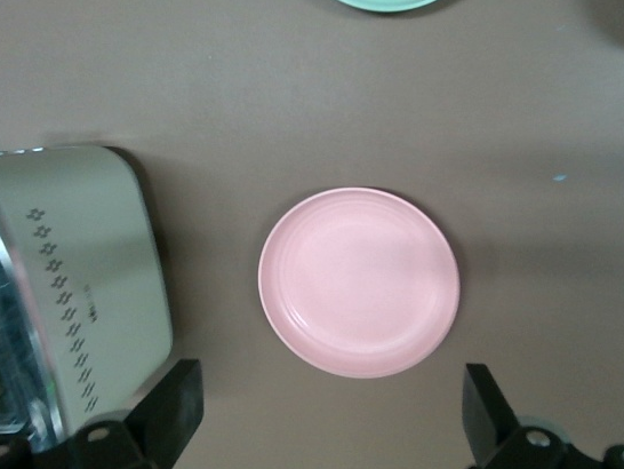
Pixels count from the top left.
how far left-right is the plate at 359,275 relative to the hand
Measure in millimeters.
=> 8 right
What is the projected distance from the fingertips to the plate at 359,275 along the approach direction? Measure in millimeters. Leave out the unit.
=> 292
